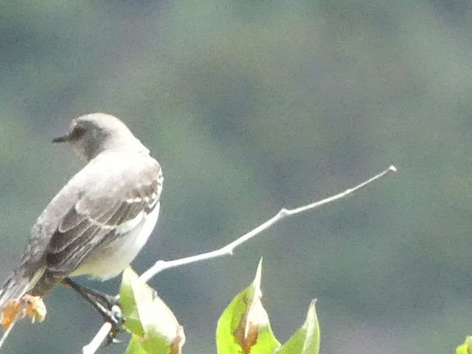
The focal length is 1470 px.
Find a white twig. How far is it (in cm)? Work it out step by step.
Pixel: (257, 230)
Endpoints: (142, 280), (395, 170)
Apparent size = sqrt((395 - 142)^2 + (280 - 170)^2) = 276 px
Real size: about 20.5 cm
Distance from the camera = focal length * real size / apparent size = 1470 * 20.5 / 276 = 109.2 cm
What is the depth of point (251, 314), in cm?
79.0
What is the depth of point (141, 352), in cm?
79.3
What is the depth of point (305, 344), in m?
0.78
